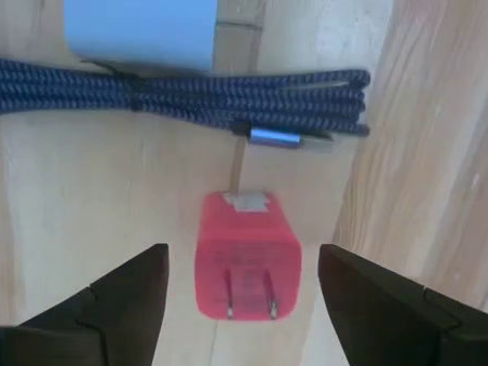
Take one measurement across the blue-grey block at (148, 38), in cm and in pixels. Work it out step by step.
True size ≈ 4.4 cm
Edge pixels: (66, 38), (214, 38)
Apparent size = 214 - 66 = 148 px
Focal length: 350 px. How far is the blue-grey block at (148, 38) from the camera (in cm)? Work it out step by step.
Depth = focal length × true size / apparent size = 350 × 4.4 / 148 = 10.4 cm
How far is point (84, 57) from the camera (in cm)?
10.9
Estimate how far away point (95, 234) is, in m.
0.151
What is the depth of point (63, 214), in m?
0.148
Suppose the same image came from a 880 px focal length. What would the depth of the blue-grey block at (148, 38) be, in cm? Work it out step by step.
Depth = focal length × true size / apparent size = 880 × 4.4 / 148 = 26.2 cm
